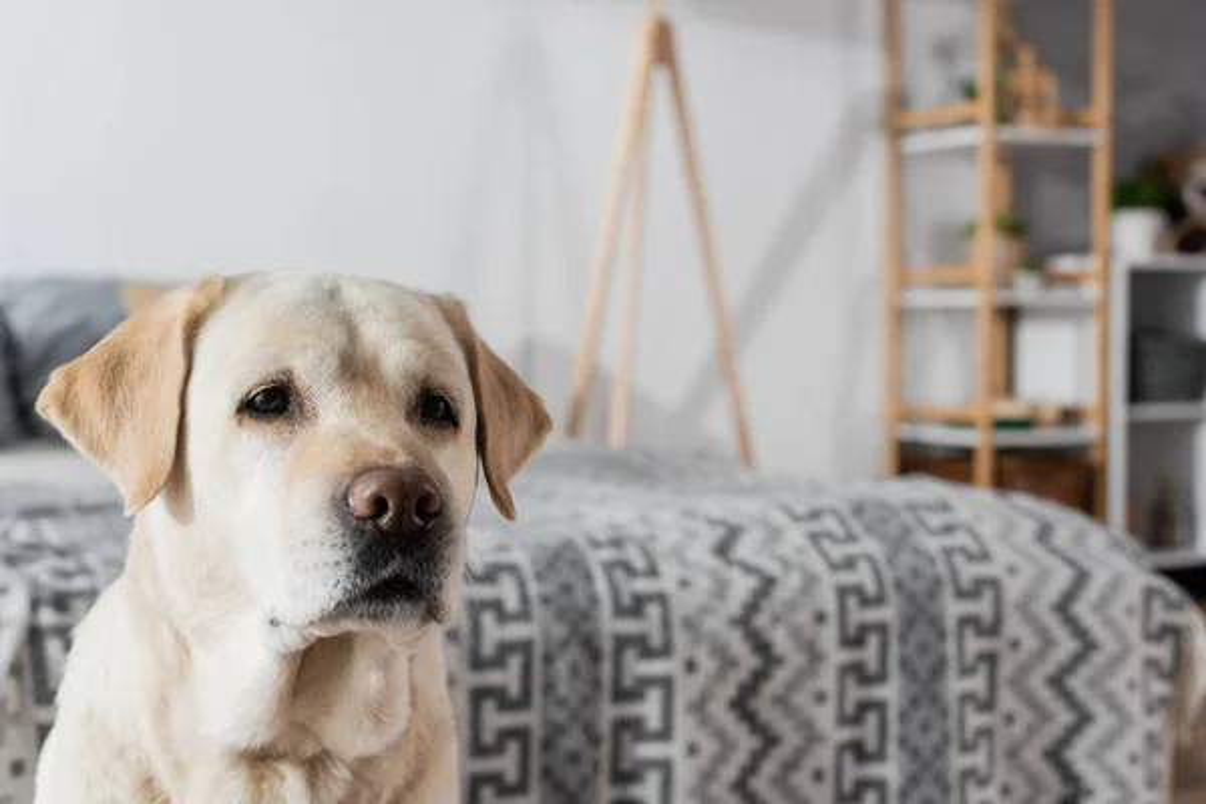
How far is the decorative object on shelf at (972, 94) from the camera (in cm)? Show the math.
Endpoints: (959, 96), (1011, 96)
Physical size ≈ 14.9 cm
Size in the image = 1011 - 959 = 52 px
Focal length ≈ 1460 px
Distance = focal length · physical size / size in the image = 1460 · 14.9 / 52 = 418.3 cm
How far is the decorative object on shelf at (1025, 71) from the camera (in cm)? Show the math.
Endpoints: (1007, 18), (1011, 123)
Physical size ≈ 30.9 cm
Size in the image = √((1011 - 1007)² + (123 - 18)²) = 105 px
Distance = focal length · physical size / size in the image = 1460 · 30.9 / 105 = 429.7 cm
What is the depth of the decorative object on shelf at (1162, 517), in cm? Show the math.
Endpoints: (1162, 476), (1162, 549)
Physical size ≈ 23.2 cm
Size in the image = 549 - 476 = 73 px
Distance = focal length · physical size / size in the image = 1460 · 23.2 / 73 = 464.0 cm
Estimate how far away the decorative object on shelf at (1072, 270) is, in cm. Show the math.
Endpoints: (1043, 269), (1095, 268)
Physical size ≈ 15.7 cm
Size in the image = √((1095 - 1043)² + (269 - 268)²) = 52 px
Distance = focal length · physical size / size in the image = 1460 · 15.7 / 52 = 440.8 cm
